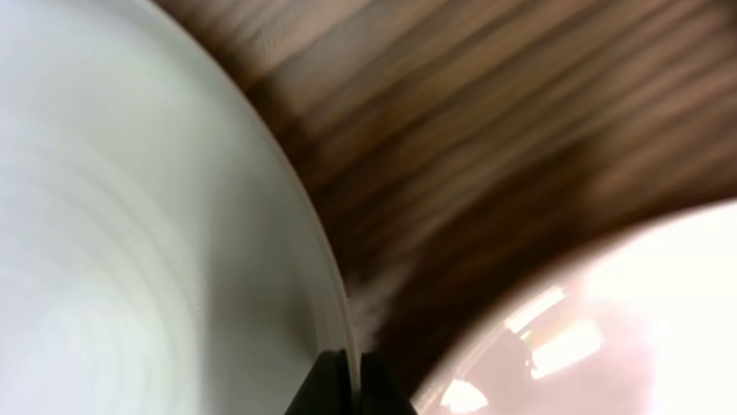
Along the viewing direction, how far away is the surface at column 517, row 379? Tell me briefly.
About 11.4 centimetres from the camera.
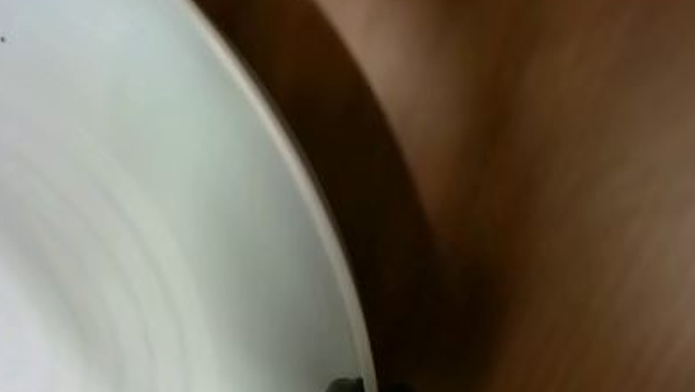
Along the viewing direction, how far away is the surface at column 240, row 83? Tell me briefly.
About 8.6 centimetres from the camera.
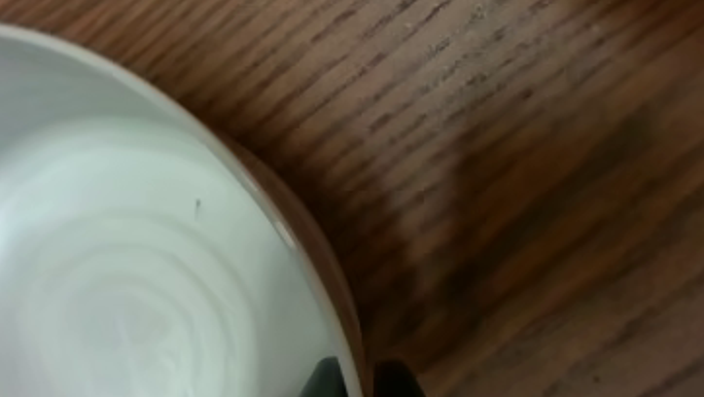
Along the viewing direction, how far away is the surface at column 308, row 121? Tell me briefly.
About 12.2 centimetres from the camera.
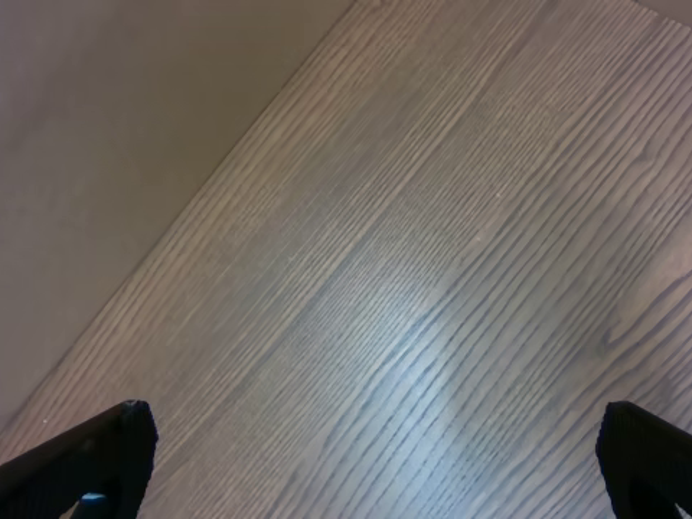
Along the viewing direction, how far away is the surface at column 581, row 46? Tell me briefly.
About 39.9 centimetres from the camera.
